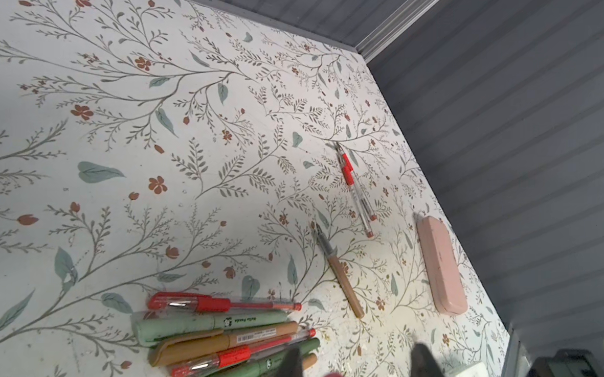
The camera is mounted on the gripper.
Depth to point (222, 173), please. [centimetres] Roughly 39.0 centimetres.
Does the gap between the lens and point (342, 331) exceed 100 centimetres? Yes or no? No.
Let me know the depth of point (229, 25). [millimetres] Roughly 512 millimetres.
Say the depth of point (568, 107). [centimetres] Roughly 61.9 centimetres.
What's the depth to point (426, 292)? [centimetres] Roughly 56.2 centimetres.
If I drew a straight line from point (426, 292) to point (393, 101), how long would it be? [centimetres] Roughly 48.6 centimetres.
